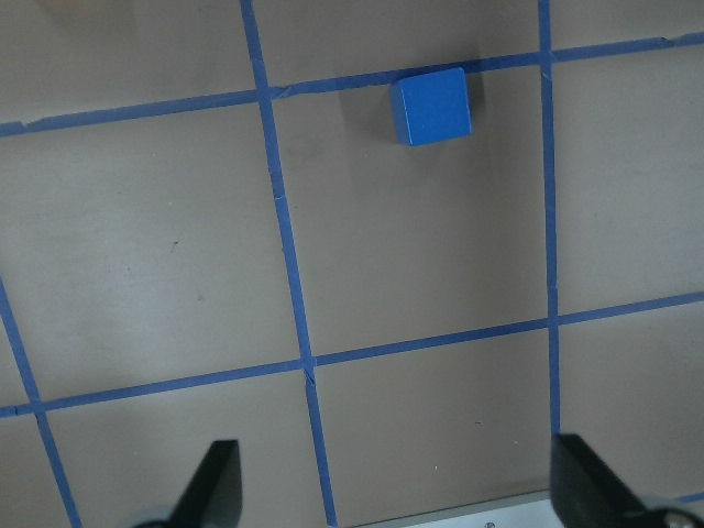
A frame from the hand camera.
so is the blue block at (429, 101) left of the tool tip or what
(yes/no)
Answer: No.
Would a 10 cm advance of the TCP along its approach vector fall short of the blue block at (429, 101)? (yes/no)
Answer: Yes.
